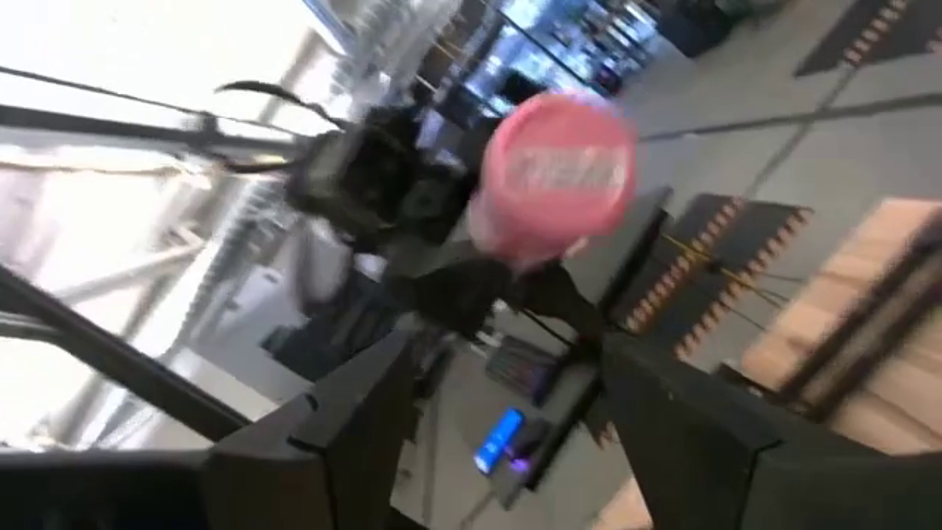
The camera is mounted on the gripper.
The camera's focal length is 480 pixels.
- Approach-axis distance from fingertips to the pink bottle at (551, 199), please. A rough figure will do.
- 3 cm
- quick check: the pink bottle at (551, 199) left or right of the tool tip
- right
